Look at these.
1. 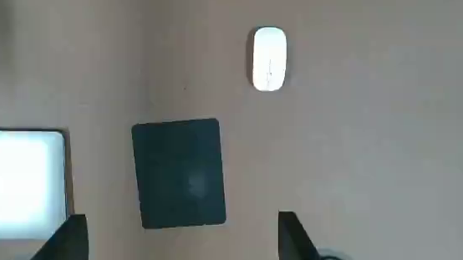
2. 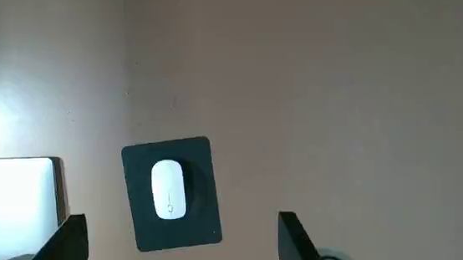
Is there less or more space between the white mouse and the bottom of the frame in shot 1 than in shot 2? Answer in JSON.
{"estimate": "more"}
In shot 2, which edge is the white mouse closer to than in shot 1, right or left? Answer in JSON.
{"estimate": "left"}
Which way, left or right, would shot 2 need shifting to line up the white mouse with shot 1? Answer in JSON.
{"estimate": "right"}
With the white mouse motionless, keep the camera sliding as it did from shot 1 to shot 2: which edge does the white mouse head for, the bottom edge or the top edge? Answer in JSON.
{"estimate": "the bottom edge"}
